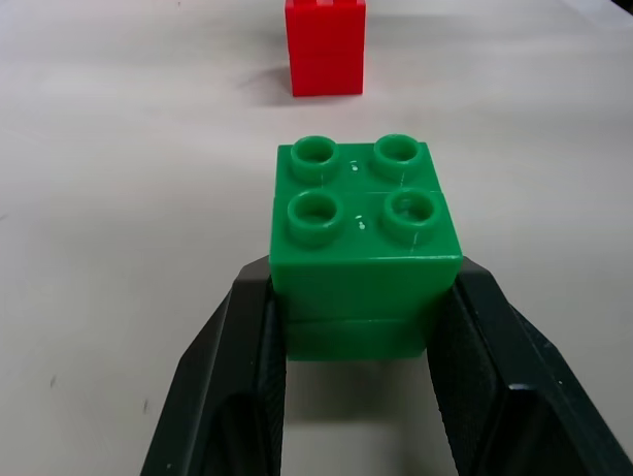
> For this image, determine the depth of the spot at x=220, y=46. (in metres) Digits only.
0.208
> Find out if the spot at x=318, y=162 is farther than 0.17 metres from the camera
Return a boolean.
False
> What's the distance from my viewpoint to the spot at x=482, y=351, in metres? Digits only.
0.062
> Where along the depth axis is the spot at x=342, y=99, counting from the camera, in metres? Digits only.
0.173
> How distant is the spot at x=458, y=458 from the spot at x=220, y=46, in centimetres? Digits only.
20.8
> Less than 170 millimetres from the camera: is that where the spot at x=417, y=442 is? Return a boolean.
True
